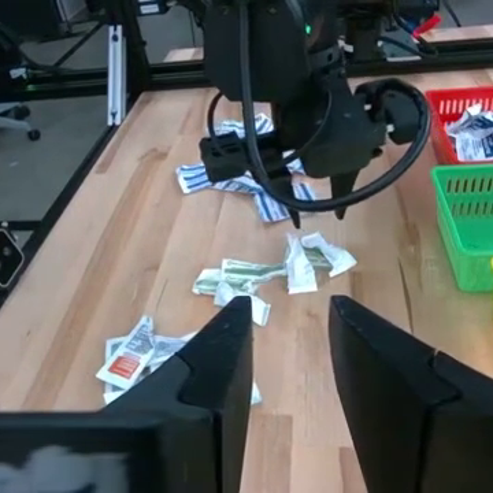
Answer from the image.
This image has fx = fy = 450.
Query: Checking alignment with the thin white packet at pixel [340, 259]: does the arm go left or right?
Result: right
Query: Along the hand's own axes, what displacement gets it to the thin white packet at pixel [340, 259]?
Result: Right: 6.3 cm, then down: 9.9 cm, then forward: 27.7 cm
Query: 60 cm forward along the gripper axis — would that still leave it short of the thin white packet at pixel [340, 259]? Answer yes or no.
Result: No
